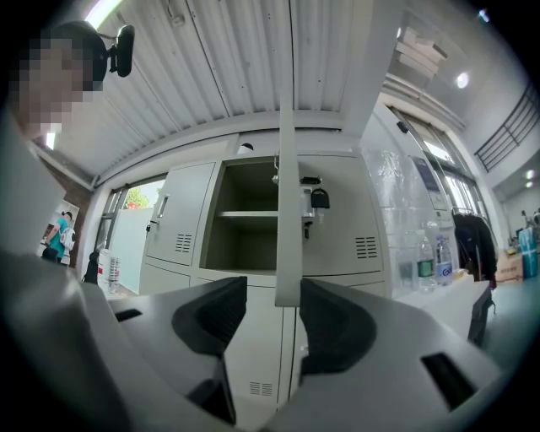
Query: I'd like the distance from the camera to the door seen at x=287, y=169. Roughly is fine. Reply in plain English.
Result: I'd say 13 centimetres.
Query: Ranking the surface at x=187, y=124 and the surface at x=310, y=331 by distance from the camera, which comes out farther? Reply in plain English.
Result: Farther: the surface at x=187, y=124
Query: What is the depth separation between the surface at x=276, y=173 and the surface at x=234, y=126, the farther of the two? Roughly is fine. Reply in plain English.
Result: 62 centimetres behind.
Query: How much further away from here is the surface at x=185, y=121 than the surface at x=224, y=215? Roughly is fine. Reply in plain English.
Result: Estimated 75 centimetres.
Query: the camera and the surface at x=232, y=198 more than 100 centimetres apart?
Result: no
